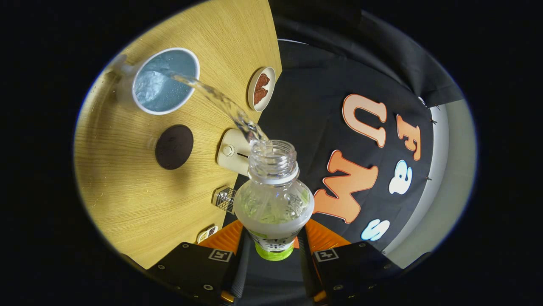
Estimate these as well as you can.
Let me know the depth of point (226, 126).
394 mm
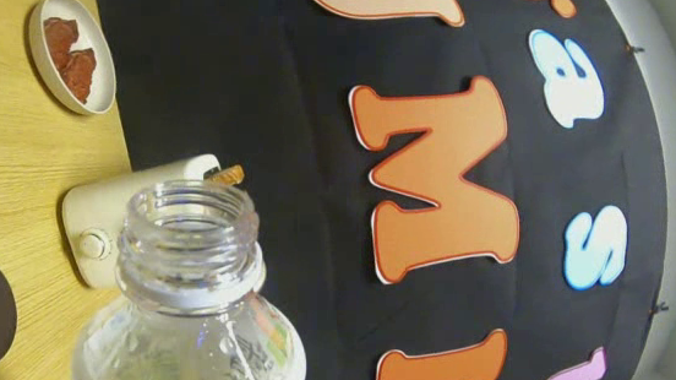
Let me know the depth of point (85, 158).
448 mm
